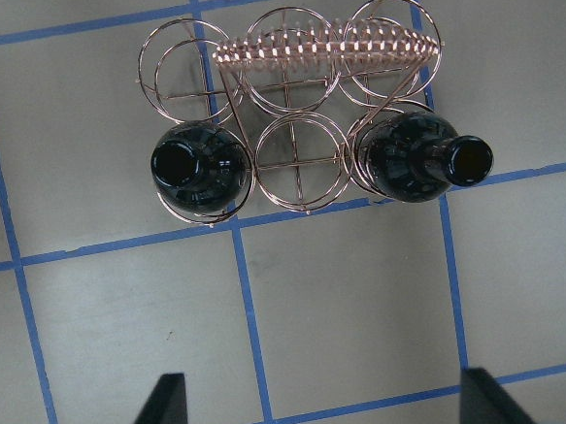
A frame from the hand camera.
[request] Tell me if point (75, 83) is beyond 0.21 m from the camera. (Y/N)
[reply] Y
